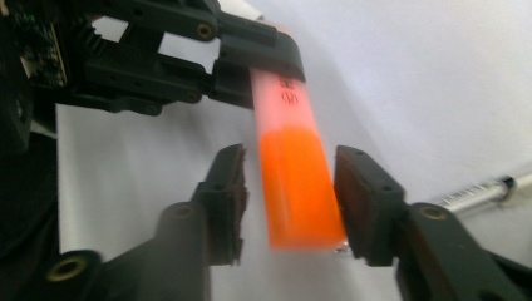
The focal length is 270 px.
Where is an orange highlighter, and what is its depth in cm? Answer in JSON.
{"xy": [305, 228], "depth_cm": 7.8}
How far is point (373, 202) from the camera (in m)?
0.068
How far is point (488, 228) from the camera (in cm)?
13.8
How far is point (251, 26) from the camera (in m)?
0.115
